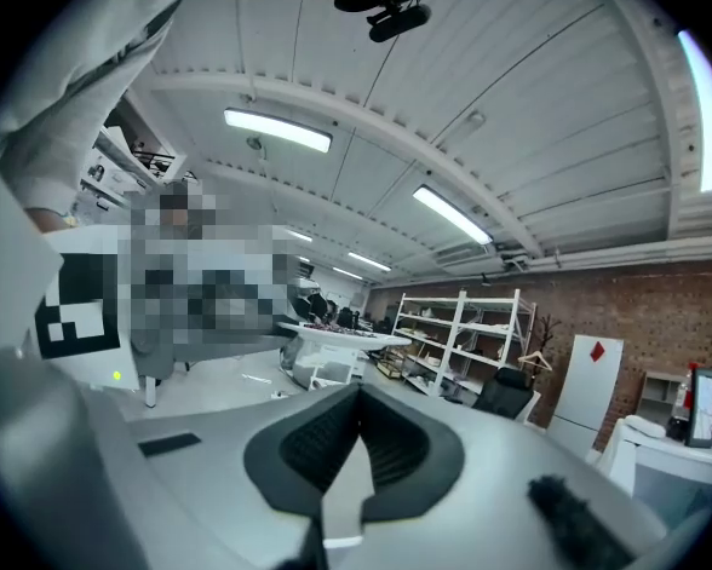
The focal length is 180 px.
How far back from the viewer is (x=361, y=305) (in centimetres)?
582.9

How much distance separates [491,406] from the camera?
128.8cm

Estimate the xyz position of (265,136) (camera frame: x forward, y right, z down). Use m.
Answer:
(1.881, -1.162, -1.927)

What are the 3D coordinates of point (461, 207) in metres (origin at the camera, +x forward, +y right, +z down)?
(2.176, 1.417, -1.062)

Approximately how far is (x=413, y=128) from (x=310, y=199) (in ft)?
7.20

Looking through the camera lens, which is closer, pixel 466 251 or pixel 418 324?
pixel 466 251

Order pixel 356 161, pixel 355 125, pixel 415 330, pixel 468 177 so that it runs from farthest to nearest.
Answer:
1. pixel 415 330
2. pixel 356 161
3. pixel 468 177
4. pixel 355 125

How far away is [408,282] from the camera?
212.39 inches

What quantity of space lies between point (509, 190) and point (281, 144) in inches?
110.71

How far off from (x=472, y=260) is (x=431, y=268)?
57.52 inches

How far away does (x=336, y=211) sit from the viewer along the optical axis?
3.31 meters

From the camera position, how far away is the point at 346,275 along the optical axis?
5658 millimetres

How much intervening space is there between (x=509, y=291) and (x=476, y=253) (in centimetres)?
88.6

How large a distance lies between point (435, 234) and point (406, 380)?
3141 mm

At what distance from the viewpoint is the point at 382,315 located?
549.9 cm

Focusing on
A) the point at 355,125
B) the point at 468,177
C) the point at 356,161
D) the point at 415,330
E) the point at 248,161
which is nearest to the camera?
the point at 355,125

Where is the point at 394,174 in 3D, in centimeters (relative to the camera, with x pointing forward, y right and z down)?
(209.1, 46.8, -138.4)

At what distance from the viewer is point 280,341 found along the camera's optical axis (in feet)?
0.52

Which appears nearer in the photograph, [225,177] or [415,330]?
[225,177]

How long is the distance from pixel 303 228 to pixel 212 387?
4.04 meters

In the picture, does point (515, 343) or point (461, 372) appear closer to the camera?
point (515, 343)

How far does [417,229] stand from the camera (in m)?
3.13

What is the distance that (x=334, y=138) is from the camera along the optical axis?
177.3cm
